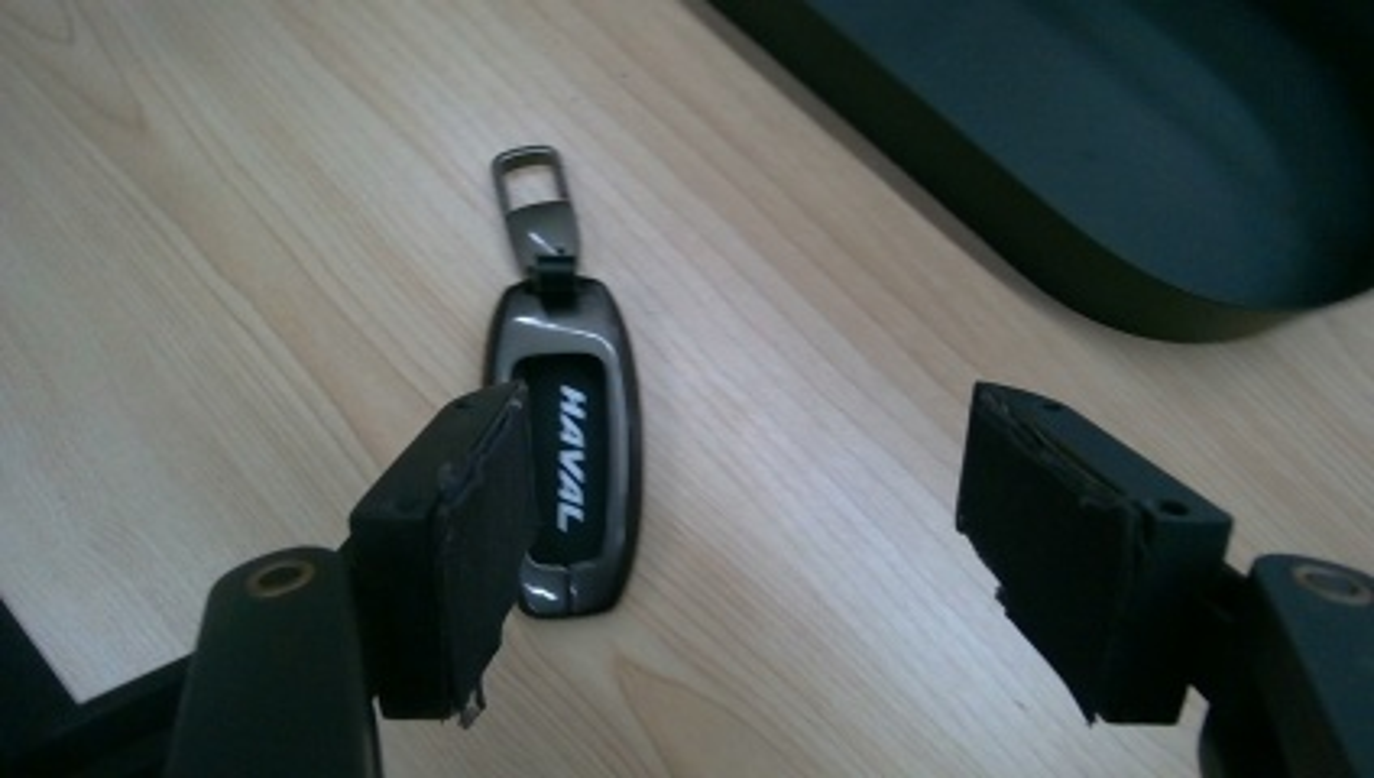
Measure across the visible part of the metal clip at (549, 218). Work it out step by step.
Physical span ≈ 1.9 cm
Edges: (509, 229), (572, 213)
Span in the image = √((572 - 509)² + (229 - 213)²) = 65 px
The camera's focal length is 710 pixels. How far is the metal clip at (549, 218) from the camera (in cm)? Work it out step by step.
Distance from the camera = focal length × physical span / span in the image = 710 × 1.9 / 65 = 20.8 cm
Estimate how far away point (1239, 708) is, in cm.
6.3
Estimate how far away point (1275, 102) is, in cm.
24.3
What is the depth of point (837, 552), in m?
0.195
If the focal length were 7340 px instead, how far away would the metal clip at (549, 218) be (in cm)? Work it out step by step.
Distance from the camera = focal length × physical span / span in the image = 7340 × 1.9 / 65 = 214.6 cm
